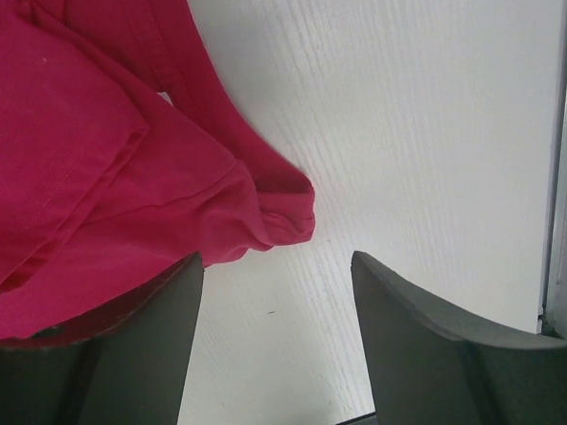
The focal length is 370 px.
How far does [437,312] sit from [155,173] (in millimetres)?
167

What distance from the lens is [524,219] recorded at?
11.25 inches

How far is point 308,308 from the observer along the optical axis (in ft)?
0.992

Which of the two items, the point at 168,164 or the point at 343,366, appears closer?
the point at 168,164

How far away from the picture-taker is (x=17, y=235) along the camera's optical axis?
20.9 centimetres

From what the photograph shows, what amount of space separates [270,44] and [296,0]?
0.080 feet

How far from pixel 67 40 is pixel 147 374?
0.537 ft

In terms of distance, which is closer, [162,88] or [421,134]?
[162,88]

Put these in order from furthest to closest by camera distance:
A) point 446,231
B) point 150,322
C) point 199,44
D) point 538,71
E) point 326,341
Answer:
point 326,341 → point 446,231 → point 538,71 → point 199,44 → point 150,322

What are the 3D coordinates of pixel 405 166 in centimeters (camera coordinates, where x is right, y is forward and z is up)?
(7.9, 24.3, 3.0)

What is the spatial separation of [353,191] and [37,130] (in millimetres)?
184

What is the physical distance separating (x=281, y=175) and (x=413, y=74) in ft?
0.317

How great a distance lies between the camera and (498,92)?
23.0 cm

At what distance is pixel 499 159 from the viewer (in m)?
0.255

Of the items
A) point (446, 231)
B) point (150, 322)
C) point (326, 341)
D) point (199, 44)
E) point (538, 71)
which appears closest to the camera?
point (150, 322)

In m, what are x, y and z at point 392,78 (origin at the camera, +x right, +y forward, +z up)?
(0.062, 0.214, 0.077)

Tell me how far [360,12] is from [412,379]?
18.2cm

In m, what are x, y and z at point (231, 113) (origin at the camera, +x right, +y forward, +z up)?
(-0.029, 0.205, 0.055)

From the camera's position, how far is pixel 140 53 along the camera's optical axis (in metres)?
0.182

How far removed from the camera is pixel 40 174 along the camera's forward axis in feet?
0.641

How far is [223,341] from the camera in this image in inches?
12.09

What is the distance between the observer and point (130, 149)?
7.76 inches

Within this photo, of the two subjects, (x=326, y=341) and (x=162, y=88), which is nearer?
(x=162, y=88)
